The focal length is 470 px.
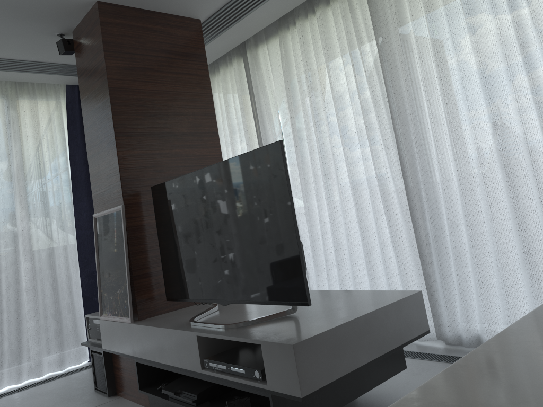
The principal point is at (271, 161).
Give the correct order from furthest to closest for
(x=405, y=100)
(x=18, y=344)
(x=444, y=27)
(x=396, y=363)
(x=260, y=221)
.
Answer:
1. (x=18, y=344)
2. (x=405, y=100)
3. (x=444, y=27)
4. (x=396, y=363)
5. (x=260, y=221)

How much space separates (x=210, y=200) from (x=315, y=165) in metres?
1.47

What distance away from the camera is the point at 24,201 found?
160 inches

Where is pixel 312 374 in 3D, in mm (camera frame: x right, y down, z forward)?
(152, 788, 1735)

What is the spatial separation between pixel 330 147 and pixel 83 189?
2.38 meters

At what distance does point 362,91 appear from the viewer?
130 inches

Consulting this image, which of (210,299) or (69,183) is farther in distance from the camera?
(69,183)

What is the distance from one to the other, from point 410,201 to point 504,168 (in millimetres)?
648

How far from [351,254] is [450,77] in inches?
56.7

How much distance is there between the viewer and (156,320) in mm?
2702

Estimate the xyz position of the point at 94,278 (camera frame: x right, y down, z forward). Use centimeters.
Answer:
(-162, 107, 429)

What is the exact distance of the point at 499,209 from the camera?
2653 mm

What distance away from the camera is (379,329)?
79.8 inches

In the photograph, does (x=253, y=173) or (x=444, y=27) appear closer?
(x=253, y=173)

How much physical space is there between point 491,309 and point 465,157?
0.89m

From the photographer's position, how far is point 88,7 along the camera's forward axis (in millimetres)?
3115

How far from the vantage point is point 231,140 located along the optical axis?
4475 millimetres

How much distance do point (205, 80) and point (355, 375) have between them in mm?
2259

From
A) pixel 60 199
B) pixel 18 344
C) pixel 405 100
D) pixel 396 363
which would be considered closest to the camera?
pixel 396 363

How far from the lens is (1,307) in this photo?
149 inches

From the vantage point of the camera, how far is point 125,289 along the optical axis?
2837 mm

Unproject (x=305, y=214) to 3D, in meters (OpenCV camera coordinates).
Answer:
(0.27, 0.42, 3.75)

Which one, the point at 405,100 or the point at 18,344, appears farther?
the point at 18,344
